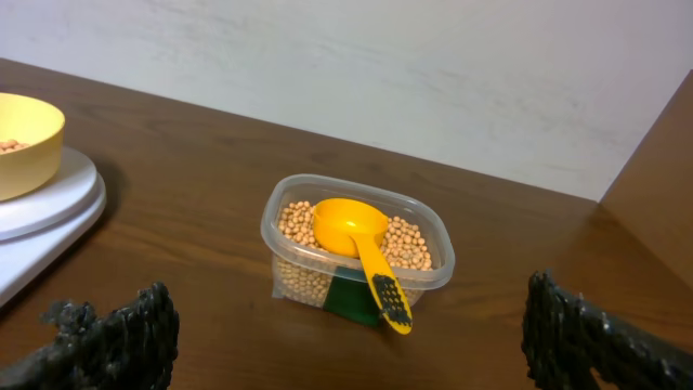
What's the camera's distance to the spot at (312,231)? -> Roughly 30.3 centimeters from the viewpoint.
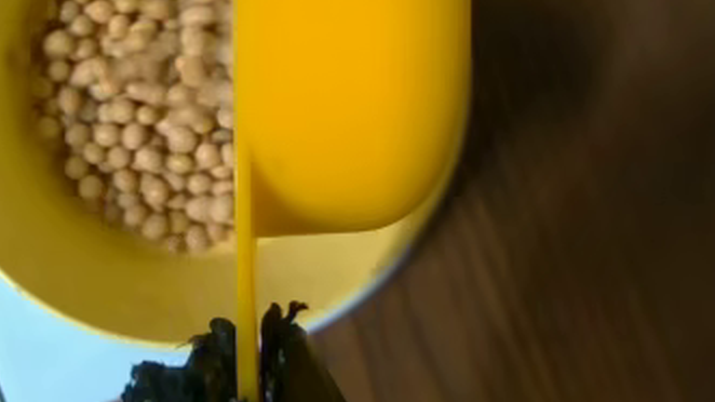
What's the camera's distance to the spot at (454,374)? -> Roughly 25.3 centimeters from the viewpoint.
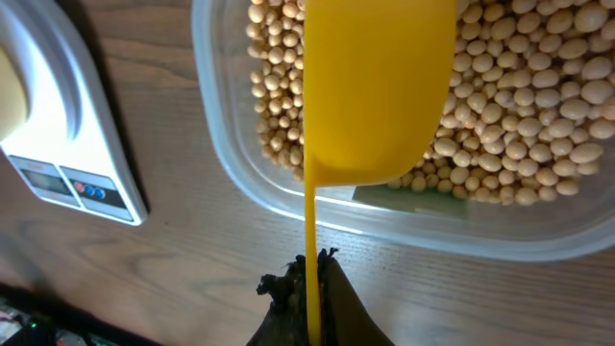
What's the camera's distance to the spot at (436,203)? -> Roughly 13.3 centimeters from the viewpoint.
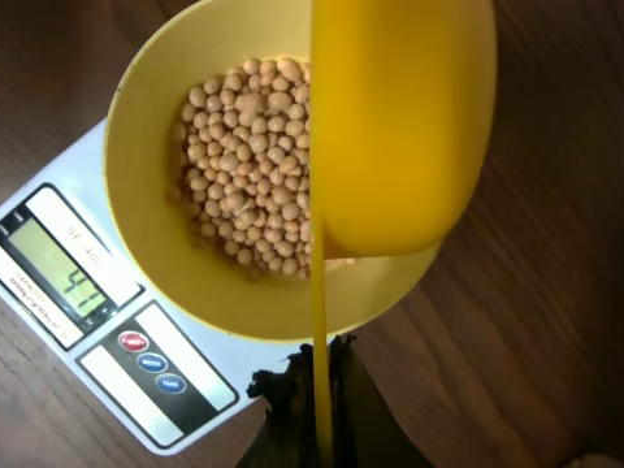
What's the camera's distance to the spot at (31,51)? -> Roughly 20.2 centimeters from the viewpoint.
